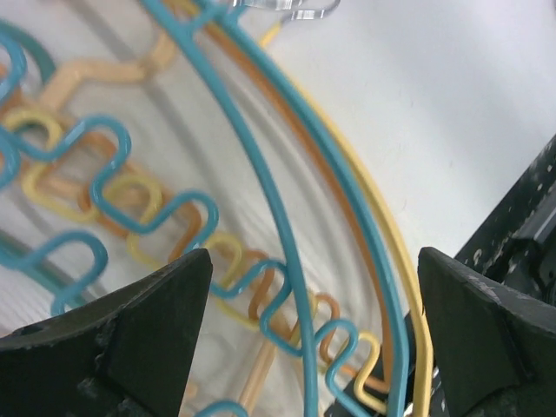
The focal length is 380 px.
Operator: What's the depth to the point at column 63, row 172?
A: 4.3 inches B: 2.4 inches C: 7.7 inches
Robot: C
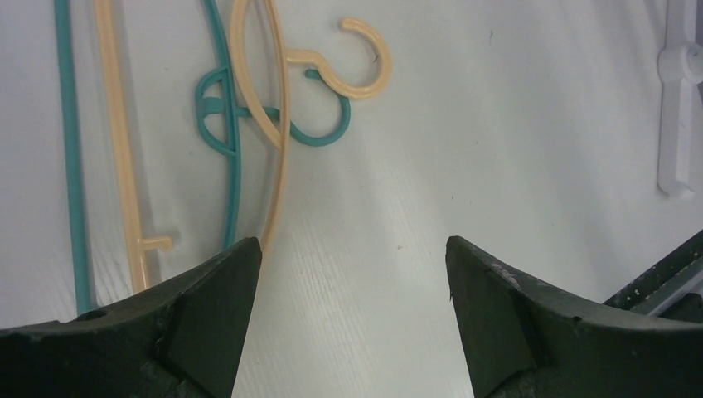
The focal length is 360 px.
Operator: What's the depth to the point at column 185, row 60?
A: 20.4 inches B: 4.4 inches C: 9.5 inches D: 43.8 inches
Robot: C
